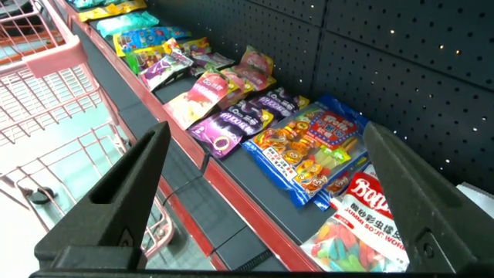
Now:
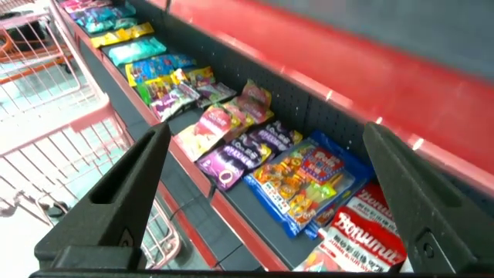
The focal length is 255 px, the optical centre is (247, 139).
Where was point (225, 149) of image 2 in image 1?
[221, 115]
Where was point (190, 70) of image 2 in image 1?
[184, 42]
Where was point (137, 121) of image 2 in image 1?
[131, 104]
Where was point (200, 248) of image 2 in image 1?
[195, 234]
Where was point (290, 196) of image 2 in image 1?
[297, 161]
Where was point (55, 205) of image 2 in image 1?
[40, 191]
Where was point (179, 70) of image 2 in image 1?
[172, 40]
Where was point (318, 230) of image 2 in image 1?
[330, 200]
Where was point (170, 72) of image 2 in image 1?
[162, 42]
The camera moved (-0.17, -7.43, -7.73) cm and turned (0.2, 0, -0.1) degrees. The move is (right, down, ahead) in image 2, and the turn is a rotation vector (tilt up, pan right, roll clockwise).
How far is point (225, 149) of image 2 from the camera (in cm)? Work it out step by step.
Same point in image 1: (221, 115)
Lens distortion: small
With the camera's turn undone = (221, 115) rotated by (-0.2, 0, 0.1) degrees = (221, 116)
Disparity in y = 116 - 149 = -33 px
Pixels from centre = 116 - 139 = -23 px
Depth = (focal length * move down - pixels from centre * move ahead) / disparity = (255 * (-7.43) - (-23) * (-7.73)) / (-33) = (-1894.65 - 177.79) / (-33) = -2072.44 / (-33) = 62.8 cm
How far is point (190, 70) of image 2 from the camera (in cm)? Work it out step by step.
Same point in image 1: (184, 42)
Lens distortion: small
With the camera's turn undone = (184, 42) rotated by (-0.2, 0, 0.1) degrees = (184, 43)
Disparity in y = 43 - 70 = -27 px
Pixels from centre = 43 - 139 = -96 px
Depth = (focal length * move down - pixels from centre * move ahead) / disparity = (255 * (-7.43) - (-96) * (-7.73)) / (-27) = (-1894.65 - 742.08) / (-27) = -2636.73 / (-27) = 97.7 cm
